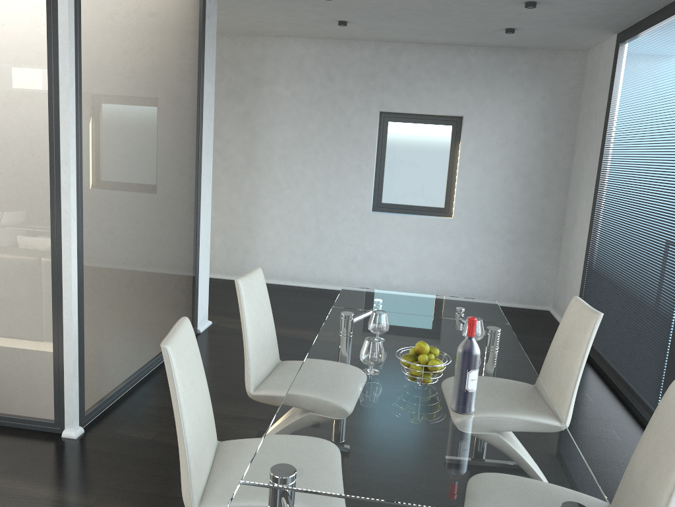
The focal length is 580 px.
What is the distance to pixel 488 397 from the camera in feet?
6.90

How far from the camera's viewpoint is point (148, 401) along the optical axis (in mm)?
3538

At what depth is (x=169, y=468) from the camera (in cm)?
284

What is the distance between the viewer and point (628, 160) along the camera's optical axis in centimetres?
452

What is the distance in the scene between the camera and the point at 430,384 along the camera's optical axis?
2.19 metres

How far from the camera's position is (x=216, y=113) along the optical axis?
21.3 feet

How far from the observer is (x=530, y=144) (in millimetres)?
6112

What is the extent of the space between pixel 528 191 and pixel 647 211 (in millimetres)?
2194

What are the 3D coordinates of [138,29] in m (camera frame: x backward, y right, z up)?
(-3.39, -1.15, 1.30)

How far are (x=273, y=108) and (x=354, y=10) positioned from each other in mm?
1813

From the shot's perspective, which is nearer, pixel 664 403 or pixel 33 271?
pixel 664 403

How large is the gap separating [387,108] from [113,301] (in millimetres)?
3848

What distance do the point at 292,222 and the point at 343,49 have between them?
193cm

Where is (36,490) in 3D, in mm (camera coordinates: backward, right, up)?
(-2595, -1336, -1049)

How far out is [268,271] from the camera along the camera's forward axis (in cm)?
671

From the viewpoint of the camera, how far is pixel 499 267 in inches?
250

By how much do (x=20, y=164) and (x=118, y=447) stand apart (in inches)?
59.1

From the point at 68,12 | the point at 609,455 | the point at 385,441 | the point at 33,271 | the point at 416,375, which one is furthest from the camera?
the point at 609,455

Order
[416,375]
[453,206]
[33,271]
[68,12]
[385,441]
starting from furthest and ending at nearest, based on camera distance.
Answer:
[453,206], [33,271], [68,12], [416,375], [385,441]

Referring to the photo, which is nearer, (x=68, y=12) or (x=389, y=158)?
(x=68, y=12)

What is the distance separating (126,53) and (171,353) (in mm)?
2191

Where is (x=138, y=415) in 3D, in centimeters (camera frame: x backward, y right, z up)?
(-335, -114, -93)
